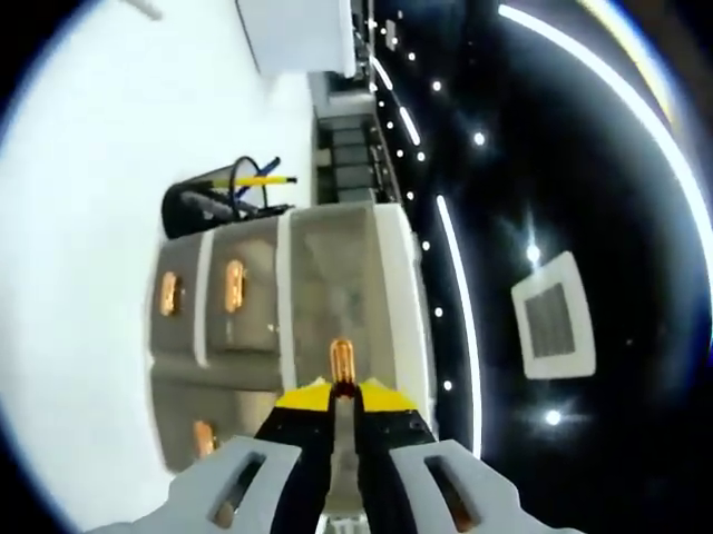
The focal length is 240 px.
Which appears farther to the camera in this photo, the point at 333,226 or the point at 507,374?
the point at 507,374

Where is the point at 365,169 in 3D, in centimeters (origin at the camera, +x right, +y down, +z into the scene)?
(36.3, -249.1, 515.3)

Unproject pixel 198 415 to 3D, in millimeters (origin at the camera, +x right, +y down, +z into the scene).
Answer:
(-115, 106, 128)

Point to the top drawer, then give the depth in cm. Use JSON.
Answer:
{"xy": [344, 292], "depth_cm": 15.0}

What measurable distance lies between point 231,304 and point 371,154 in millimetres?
5845

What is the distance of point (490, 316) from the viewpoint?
284.8 cm

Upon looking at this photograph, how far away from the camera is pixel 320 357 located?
0.138 m

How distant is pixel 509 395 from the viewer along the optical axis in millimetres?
2254

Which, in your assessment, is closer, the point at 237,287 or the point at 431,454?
the point at 431,454

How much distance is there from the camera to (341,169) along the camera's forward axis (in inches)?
203.91

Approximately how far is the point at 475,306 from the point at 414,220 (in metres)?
2.600

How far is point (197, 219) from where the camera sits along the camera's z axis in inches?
8.08

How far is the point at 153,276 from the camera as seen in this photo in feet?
0.540

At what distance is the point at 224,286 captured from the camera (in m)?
0.156

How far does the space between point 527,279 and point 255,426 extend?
230.4 centimetres

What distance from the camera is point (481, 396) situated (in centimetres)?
284.3

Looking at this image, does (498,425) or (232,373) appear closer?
(232,373)

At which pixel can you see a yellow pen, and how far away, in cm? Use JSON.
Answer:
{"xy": [265, 178], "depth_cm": 22.9}

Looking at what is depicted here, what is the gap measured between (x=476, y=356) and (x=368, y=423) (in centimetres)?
362.2
